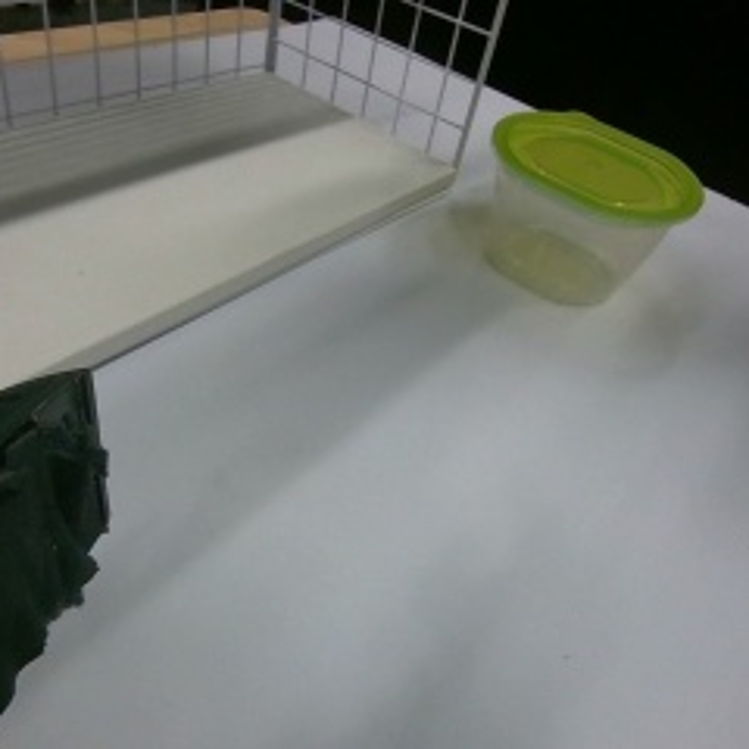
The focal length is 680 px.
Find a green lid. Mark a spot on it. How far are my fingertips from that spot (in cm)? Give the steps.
Where the fingertips would meet: pixel (429, 419), depth ≈ 11.4 cm
Green lid: pixel (563, 148), depth ≈ 34.2 cm
Forward = object depth - fingertip depth = 34.2 - 11.4 = 22.8 cm
Right of the fingertips ≈ 8.7 cm
Down from the fingertips ≈ -12.2 cm
Total distance = sqrt(forward^2 + right^2 + down^2) = sqrt(22.8^2 + 8.7^2 + (-12.2)^2) = 27.3 cm
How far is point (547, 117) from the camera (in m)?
0.35
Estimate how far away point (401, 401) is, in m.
0.27
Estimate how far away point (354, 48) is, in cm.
54.7
